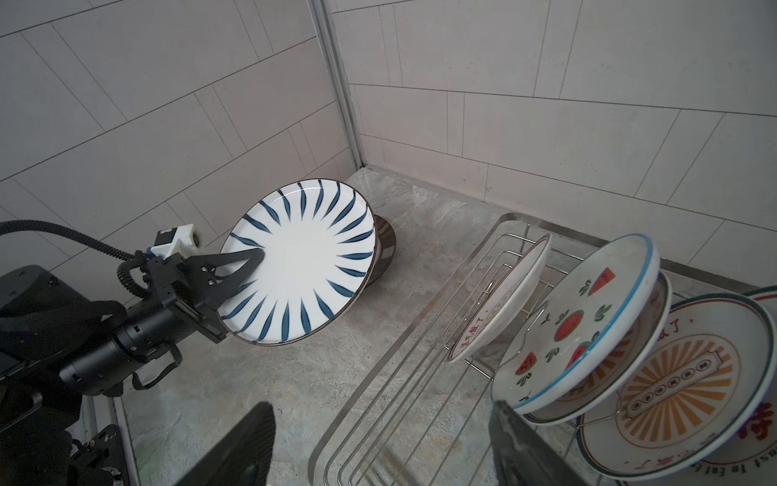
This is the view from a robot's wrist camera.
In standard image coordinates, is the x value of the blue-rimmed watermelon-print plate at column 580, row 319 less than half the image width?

No

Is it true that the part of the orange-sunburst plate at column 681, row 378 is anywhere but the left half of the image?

Yes

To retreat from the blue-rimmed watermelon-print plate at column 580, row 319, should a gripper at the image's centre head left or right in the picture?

Left

